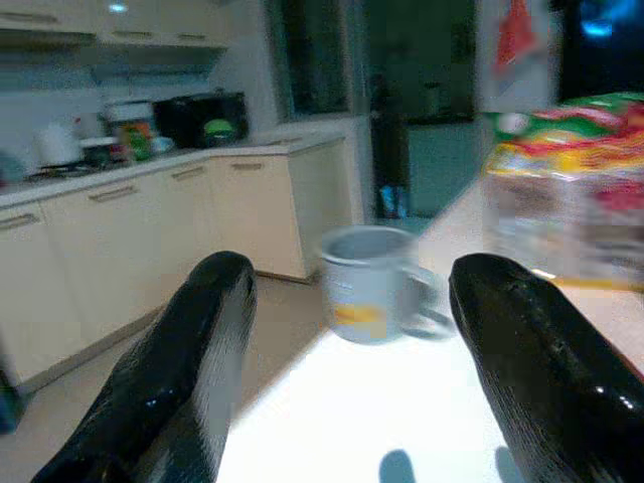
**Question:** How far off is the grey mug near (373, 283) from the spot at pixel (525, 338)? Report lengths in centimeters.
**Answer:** Approx. 24.8 cm

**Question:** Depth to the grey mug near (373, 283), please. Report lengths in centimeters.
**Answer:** Approx. 31.7 cm

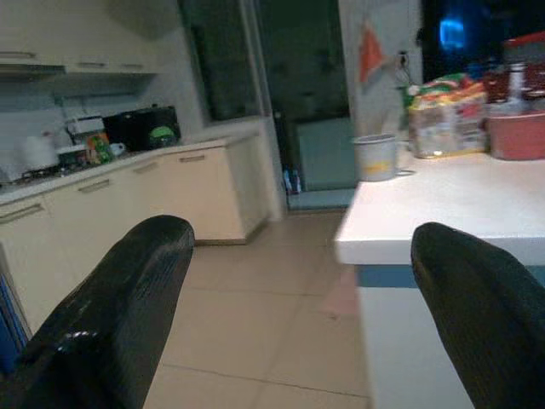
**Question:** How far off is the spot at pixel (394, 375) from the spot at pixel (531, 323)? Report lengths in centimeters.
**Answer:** Approx. 47.2 cm

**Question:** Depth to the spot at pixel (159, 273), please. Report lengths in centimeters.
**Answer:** Approx. 7.6 cm

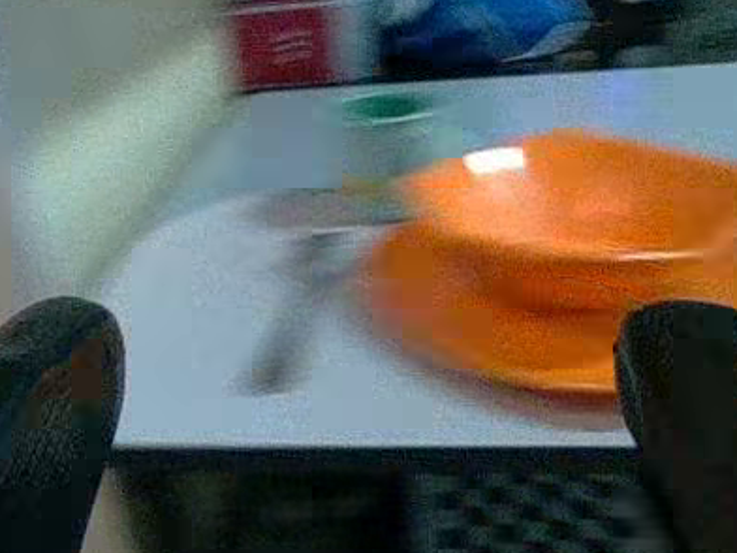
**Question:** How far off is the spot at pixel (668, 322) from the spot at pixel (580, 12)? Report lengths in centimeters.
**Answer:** Approx. 101.2 cm

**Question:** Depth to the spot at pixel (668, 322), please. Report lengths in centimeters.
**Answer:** Approx. 9.5 cm

